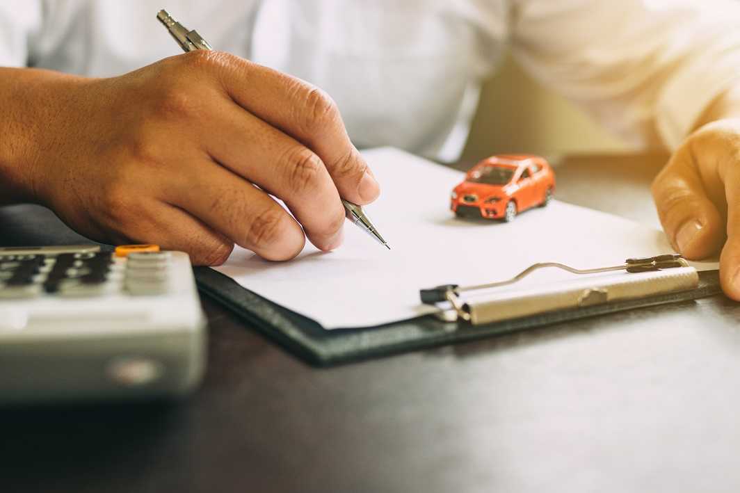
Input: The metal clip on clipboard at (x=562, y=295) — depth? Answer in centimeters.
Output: 46 cm
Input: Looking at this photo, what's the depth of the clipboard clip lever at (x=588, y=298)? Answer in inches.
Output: 18 in
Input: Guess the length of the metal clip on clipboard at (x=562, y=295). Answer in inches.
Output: 5 in
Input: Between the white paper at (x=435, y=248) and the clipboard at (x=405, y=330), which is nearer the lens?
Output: the clipboard
